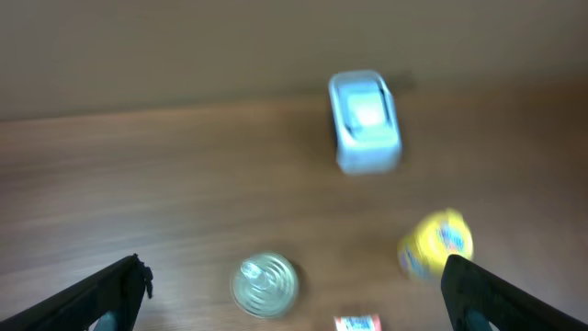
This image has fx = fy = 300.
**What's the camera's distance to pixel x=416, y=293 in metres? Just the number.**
0.395

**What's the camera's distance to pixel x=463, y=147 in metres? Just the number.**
0.522

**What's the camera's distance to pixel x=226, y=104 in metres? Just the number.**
0.554

